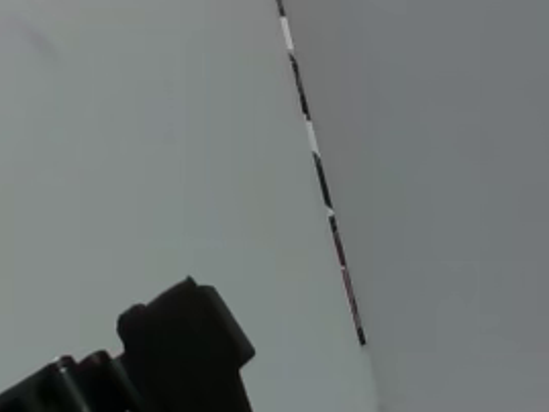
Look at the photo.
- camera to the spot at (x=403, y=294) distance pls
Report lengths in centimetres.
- about 78.5 cm
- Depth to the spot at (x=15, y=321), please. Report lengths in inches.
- about 30.4 in
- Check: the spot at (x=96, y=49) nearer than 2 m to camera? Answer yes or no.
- yes
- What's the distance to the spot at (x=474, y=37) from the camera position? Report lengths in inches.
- about 26.1 in
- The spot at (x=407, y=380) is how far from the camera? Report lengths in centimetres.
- about 80.5 cm
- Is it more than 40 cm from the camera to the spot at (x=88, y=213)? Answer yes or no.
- yes
